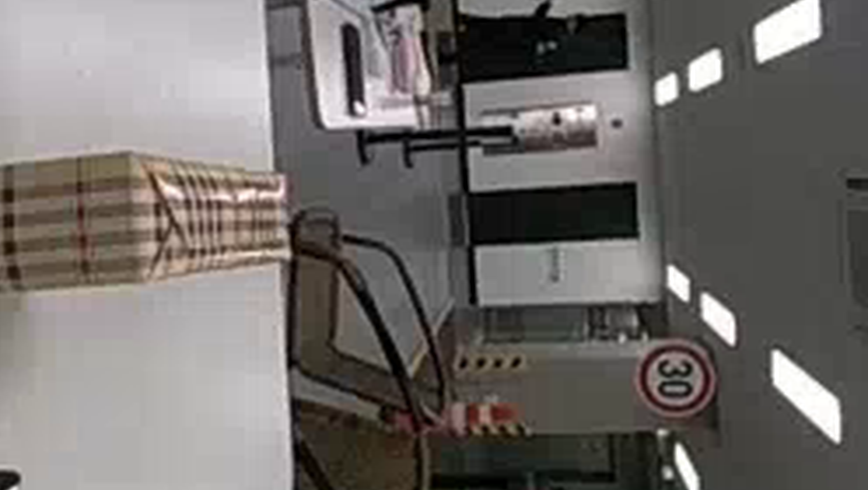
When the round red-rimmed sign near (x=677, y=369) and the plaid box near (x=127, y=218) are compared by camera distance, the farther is the round red-rimmed sign.
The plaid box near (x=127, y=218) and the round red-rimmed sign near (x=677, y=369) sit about 16 ft from each other.
